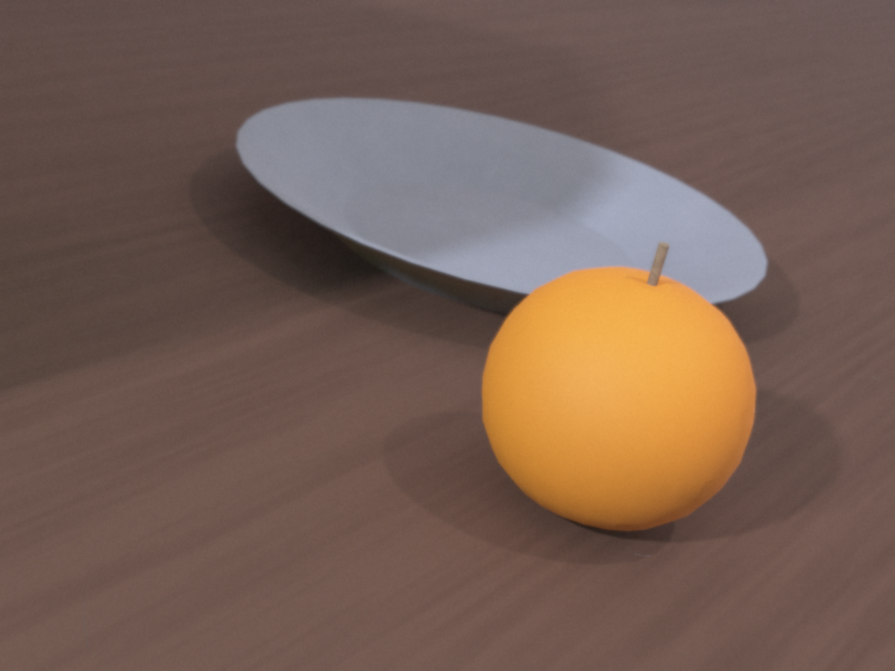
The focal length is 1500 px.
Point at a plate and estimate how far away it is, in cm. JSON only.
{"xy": [488, 200], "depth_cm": 55.9}
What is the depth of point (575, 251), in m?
0.529
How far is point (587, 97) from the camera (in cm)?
76.1
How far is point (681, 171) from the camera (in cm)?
67.4
